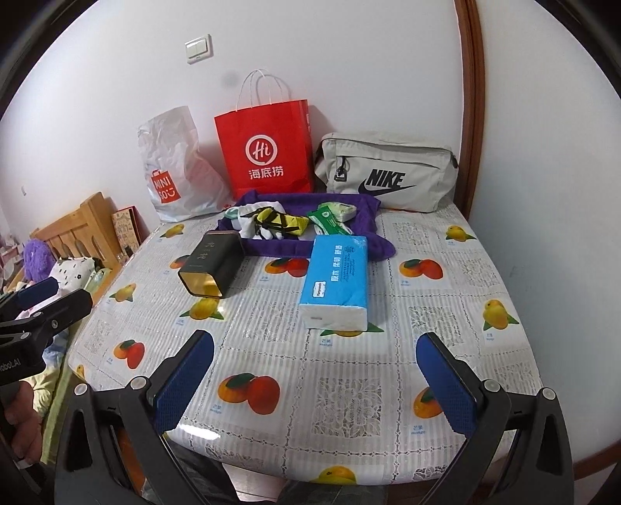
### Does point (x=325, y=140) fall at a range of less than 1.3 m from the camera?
Yes

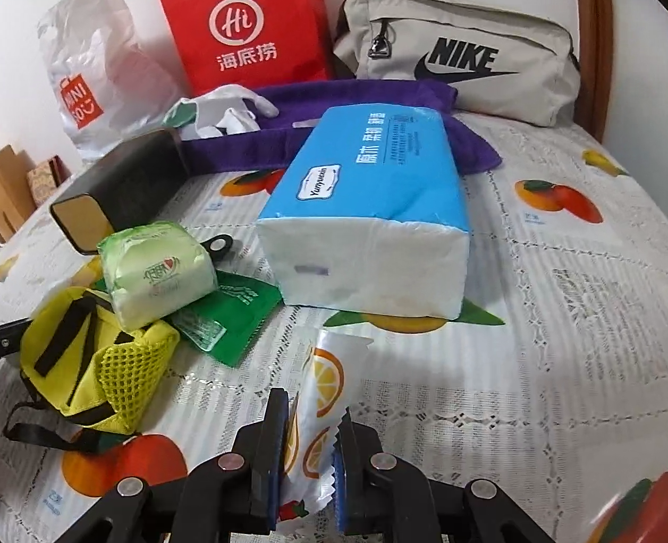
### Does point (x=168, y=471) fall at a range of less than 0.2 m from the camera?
Yes

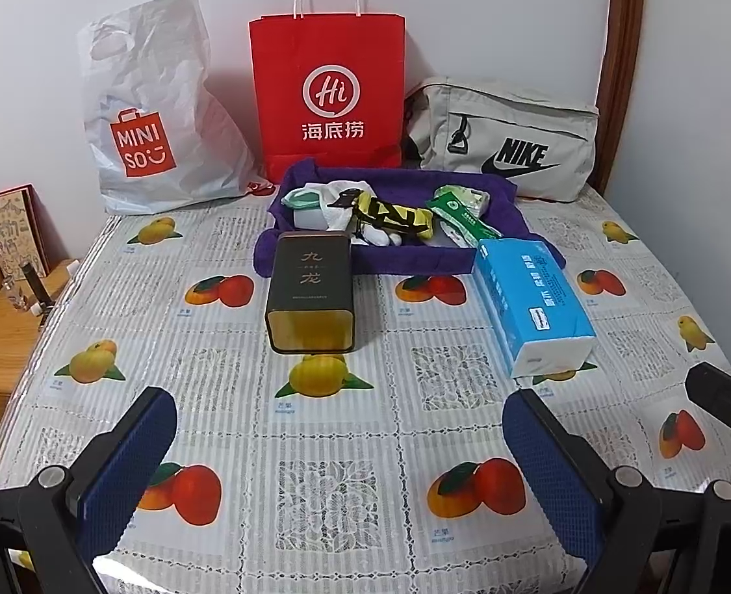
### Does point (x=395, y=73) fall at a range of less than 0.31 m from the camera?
No

